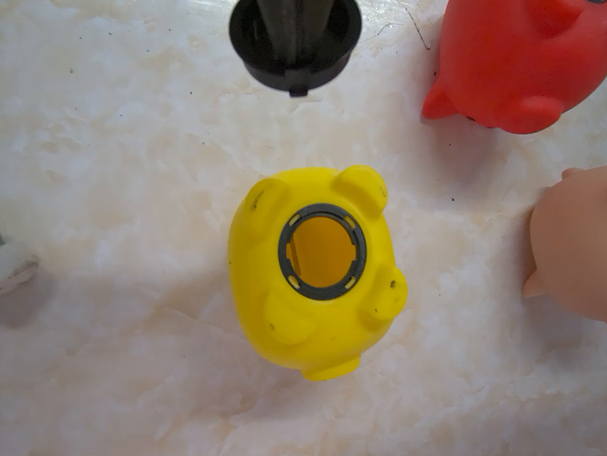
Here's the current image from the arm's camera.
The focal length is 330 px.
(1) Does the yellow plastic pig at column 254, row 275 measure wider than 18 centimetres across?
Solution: Nope.
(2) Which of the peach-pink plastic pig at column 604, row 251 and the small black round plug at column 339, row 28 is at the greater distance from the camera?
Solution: The peach-pink plastic pig.
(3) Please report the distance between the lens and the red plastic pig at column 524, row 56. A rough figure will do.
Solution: 19 centimetres.
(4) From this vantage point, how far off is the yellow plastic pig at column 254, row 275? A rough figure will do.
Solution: 17 centimetres.
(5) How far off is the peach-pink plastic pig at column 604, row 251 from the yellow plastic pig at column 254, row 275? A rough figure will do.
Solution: 24 centimetres.
